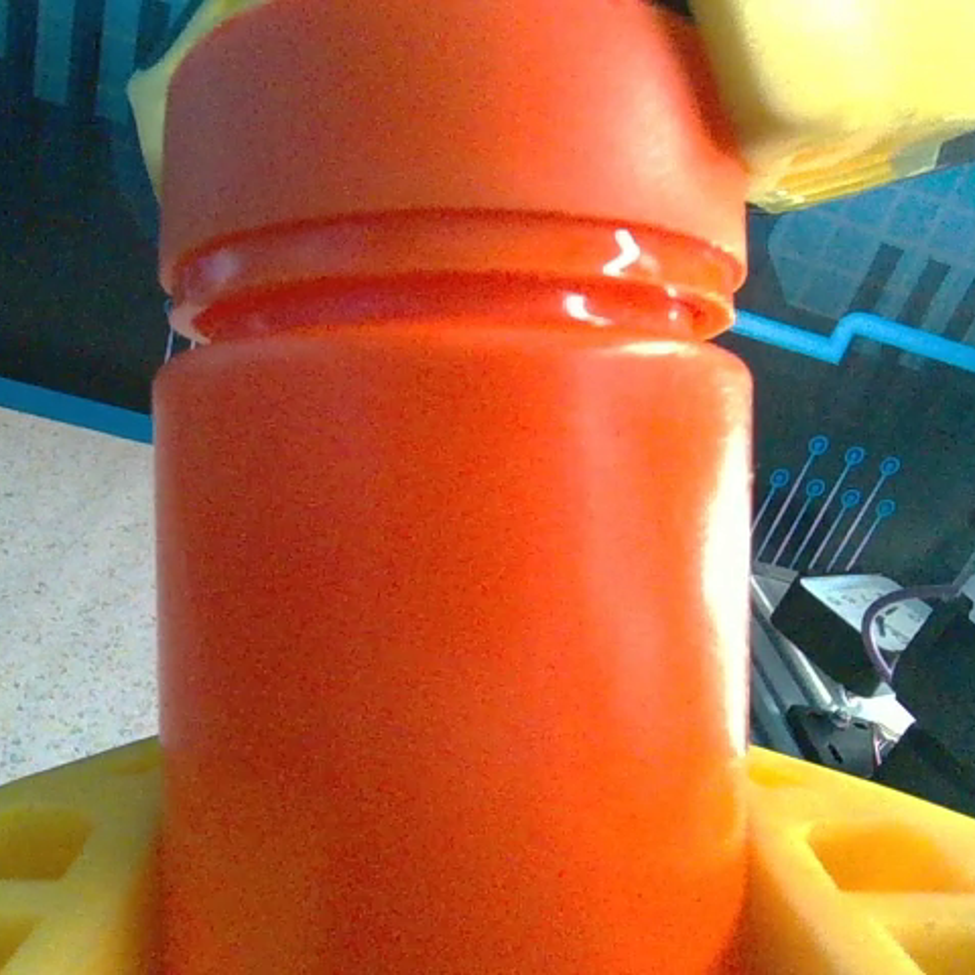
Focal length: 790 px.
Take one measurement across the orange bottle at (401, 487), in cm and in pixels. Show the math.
Actual size ≈ 4.5 cm
Edge pixels: (157, 487), (746, 487)
Apparent size = 746 - 157 = 589 px
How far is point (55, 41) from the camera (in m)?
0.540
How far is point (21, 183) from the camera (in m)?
0.581
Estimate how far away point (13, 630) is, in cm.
40.3
